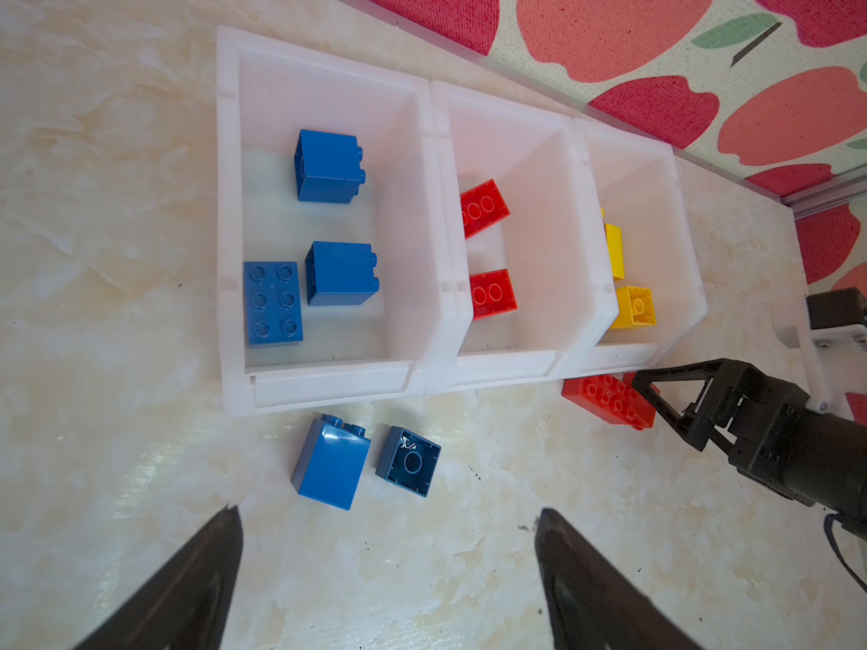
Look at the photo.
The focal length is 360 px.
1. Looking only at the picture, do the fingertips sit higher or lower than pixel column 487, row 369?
The fingertips are lower in the picture.
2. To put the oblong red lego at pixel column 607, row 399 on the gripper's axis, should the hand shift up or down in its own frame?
Move down.
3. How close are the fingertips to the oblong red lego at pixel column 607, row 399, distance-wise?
284 millimeters, roughly.
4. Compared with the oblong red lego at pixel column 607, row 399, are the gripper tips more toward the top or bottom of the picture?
The gripper tips are nearer the bottom of the picture than the oblong red lego at pixel column 607, row 399.
